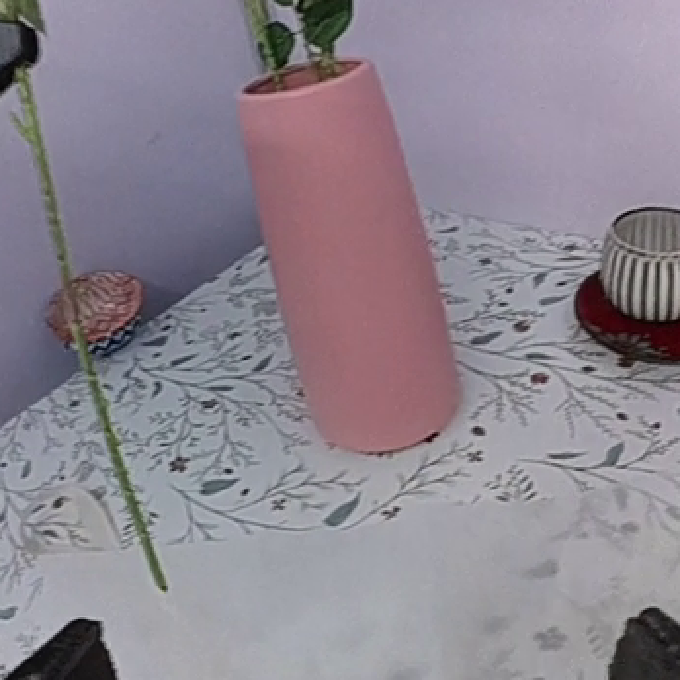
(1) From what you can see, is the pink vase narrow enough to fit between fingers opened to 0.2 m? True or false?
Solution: true
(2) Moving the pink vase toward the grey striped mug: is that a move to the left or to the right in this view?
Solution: right
